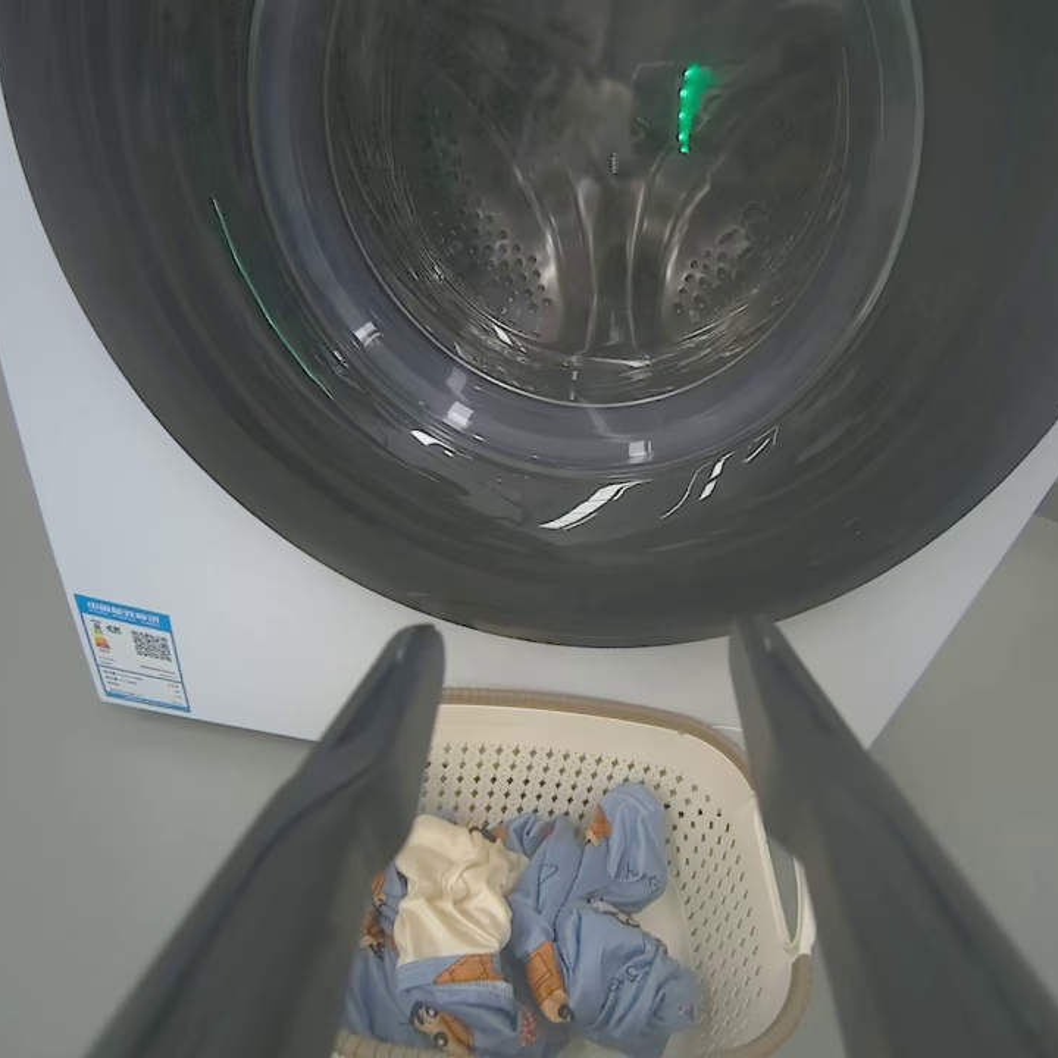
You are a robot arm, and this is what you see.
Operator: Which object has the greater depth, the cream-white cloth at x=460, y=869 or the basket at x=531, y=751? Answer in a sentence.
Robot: Checking the cream-white cloth at x=460, y=869 against the basket at x=531, y=751, the farther from the camera turns out to be the basket.
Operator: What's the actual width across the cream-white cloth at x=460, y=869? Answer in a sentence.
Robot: To fit around the cream-white cloth at x=460, y=869, the fingers should spread 2.5 inches.
